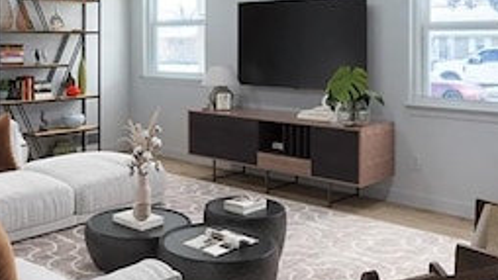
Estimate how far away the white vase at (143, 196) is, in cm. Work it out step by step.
Edge pixels: (142, 171), (142, 222)
True size ~ 26.8 cm
Apparent size = 222 - 171 = 51 px
Focal length ~ 620 px
Distance from the camera = focal length * true size / apparent size = 620 * 26.8 / 51 = 325.8 cm
